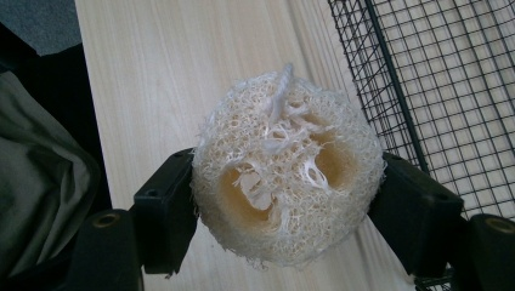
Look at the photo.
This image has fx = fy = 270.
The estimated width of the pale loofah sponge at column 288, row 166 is 5.0 centimeters.
